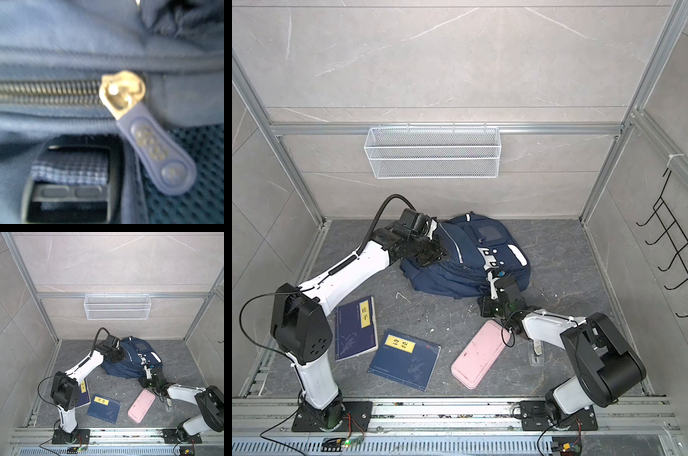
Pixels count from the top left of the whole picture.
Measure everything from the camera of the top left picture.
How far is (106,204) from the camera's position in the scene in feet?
0.216

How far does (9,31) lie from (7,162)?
0.195 feet

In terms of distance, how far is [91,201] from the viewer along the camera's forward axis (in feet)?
0.217

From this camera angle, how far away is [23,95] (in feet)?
0.195

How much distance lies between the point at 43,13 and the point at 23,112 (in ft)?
0.141

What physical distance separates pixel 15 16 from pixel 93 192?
87 millimetres

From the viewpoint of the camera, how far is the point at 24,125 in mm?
63

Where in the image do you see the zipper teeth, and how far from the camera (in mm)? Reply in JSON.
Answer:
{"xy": [24, 91], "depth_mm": 59}

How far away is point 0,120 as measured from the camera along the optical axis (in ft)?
0.207

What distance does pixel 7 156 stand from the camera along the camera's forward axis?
6.9 centimetres

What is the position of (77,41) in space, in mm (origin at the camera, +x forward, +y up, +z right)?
(56, 29, -15)

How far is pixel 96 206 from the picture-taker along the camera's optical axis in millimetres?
64

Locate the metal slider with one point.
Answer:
(121,91)

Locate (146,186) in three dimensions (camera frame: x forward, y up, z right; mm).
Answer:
(65, -37, 18)

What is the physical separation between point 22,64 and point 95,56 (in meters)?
0.033

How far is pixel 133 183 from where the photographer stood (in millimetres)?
68
